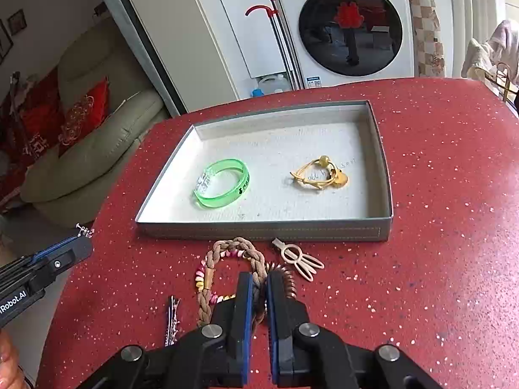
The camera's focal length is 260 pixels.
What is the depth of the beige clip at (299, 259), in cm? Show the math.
Actual span ≈ 5.3 cm
Edge pixels: (273, 240), (316, 272)
Apparent span = sqrt((316 - 273)^2 + (272 - 240)^2) = 54 px
Distance = focal length * actual span / apparent span = 260 * 5.3 / 54 = 25.5 cm
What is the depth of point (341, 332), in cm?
19.1
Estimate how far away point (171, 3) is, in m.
0.708
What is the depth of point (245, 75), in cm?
117.8
